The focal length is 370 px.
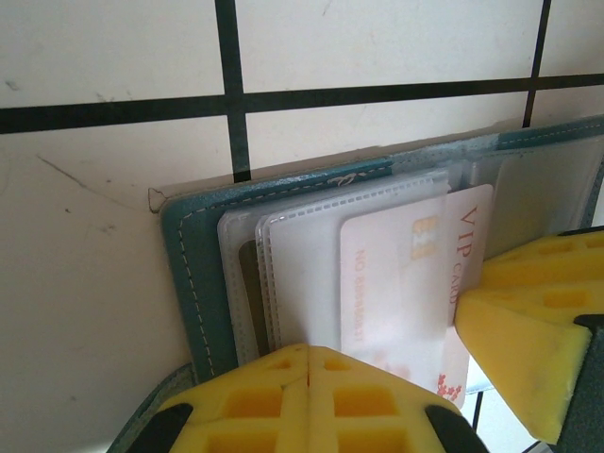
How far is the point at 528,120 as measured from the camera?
0.123 metres

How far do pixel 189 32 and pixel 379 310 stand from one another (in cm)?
7.8

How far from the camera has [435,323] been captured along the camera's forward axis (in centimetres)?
11.4

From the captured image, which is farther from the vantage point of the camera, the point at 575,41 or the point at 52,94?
the point at 575,41

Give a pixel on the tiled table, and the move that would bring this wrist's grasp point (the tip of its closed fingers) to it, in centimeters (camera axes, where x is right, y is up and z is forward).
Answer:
(114, 142), offset (-3.5, 5.0, -2.6)

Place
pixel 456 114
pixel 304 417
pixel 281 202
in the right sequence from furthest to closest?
pixel 456 114
pixel 281 202
pixel 304 417

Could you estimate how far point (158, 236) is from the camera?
0.253 ft

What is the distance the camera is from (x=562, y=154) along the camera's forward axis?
0.129 m

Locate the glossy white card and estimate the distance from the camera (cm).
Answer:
(396, 284), 10.0 cm

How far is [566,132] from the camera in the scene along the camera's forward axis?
12.8cm

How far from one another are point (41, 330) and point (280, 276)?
4.8 cm

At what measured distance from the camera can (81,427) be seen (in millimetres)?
82

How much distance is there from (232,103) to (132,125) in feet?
0.065

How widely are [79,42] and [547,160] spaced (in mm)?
137

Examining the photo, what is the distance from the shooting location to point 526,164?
12.0cm

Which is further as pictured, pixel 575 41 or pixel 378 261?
pixel 575 41

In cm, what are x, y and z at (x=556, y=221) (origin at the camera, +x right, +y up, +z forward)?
(9.6, 0.3, 13.9)

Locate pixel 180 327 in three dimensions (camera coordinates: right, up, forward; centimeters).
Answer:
(-2.8, -2.3, 8.6)

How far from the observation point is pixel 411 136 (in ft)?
0.332
